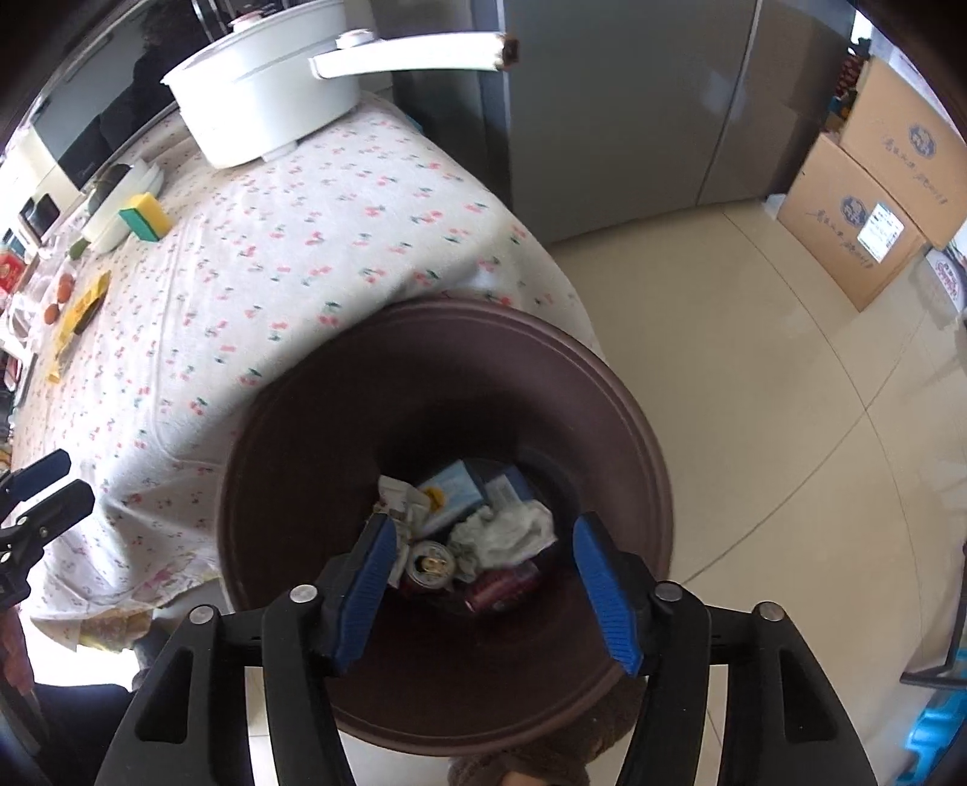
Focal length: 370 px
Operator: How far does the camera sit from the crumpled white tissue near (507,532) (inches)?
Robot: It's roughly 14.7 in from the lens.
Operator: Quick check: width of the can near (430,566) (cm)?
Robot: Around 4.7 cm across.
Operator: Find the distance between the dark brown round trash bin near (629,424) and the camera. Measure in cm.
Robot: Looks like 18.4 cm.
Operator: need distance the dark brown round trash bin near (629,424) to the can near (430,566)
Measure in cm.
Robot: Looks like 24.3 cm.
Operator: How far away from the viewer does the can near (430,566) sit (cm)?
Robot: It's roughly 33.9 cm from the lens.
